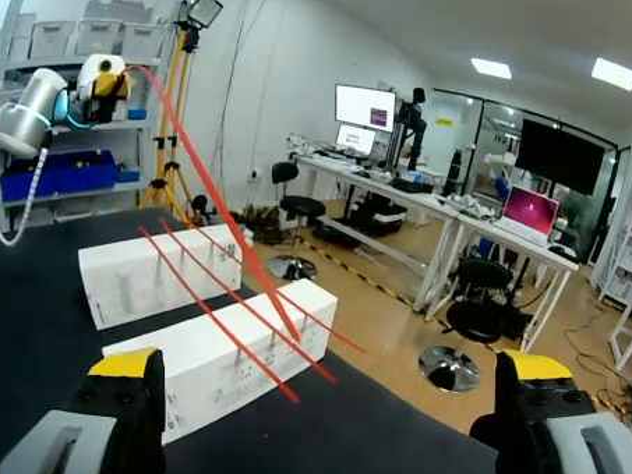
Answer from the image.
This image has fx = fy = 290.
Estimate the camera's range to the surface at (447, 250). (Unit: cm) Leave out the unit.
173.6
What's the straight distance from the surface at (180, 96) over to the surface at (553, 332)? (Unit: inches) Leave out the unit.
140.2
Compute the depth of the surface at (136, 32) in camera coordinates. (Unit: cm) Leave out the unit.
126.4
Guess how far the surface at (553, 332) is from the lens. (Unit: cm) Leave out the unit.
179.1
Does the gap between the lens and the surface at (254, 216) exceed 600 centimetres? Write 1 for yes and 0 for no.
0
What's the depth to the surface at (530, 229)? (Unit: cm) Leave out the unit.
150.1
